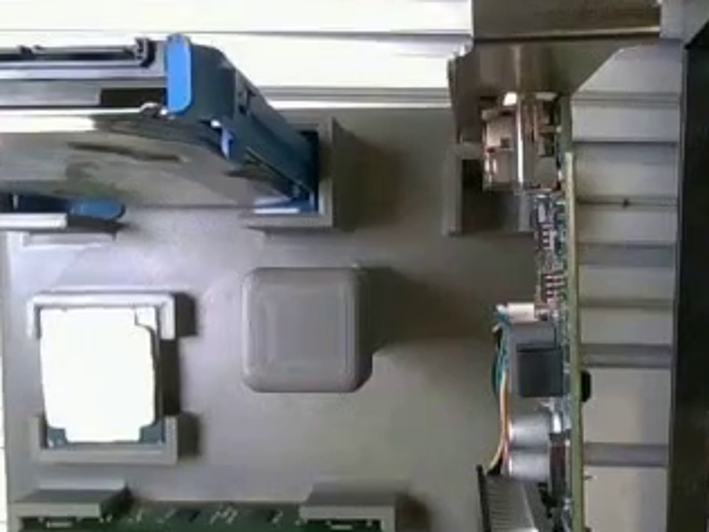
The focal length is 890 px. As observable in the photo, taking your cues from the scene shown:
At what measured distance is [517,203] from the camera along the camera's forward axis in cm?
31.2

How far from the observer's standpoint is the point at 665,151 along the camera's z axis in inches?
13.22

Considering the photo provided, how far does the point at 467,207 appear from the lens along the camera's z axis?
31.2 centimetres

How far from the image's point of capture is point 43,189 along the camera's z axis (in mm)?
320

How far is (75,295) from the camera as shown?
0.35m

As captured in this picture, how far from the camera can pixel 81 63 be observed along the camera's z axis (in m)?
0.20

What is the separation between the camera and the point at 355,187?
343 millimetres

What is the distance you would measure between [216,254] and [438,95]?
10.6cm

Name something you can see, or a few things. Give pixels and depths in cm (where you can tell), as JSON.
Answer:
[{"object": "memory sticks", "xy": [205, 517], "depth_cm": 33.9}, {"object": "gpu", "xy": [555, 367]}, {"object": "hard drive", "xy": [59, 97], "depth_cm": 20.3}, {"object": "holder", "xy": [214, 434], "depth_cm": 35.3}]

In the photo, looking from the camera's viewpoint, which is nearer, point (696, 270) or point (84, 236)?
point (696, 270)

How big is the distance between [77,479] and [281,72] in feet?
0.59

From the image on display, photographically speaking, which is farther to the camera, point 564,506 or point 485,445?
point 485,445

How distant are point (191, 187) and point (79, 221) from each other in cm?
5.6

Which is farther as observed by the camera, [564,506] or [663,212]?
[663,212]

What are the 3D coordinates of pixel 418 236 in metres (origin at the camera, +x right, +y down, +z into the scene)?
(0.025, -0.011, 0.344)

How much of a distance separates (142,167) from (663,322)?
20.1 cm

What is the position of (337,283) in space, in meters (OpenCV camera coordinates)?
(-0.003, 0.004, 0.206)

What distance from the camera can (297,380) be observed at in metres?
0.21
